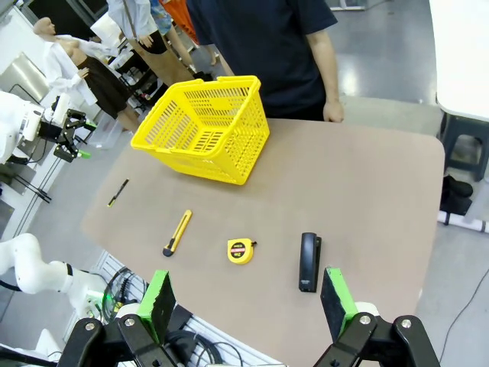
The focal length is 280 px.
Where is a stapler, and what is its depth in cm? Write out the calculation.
Location: (309, 262)
Endpoints: (307, 292), (311, 232)
Size in pixels = √((311 - 307)² + (292 - 232)²) = 60 px
True size ≈ 11.8 cm
Depth = focal length × true size / size in pixels = 280 × 11.8 / 60 = 55.1 cm
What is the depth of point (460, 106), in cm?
56.8
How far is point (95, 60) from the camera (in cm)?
190.2
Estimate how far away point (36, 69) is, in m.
2.64
